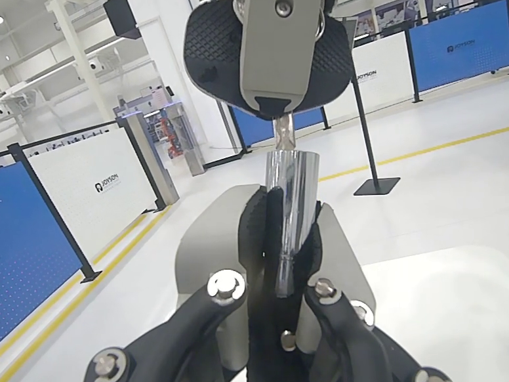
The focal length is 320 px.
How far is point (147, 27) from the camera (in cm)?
434.6
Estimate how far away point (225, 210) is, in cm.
9.3
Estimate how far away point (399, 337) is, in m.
0.40
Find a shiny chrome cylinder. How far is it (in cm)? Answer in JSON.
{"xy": [292, 170], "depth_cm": 10.6}
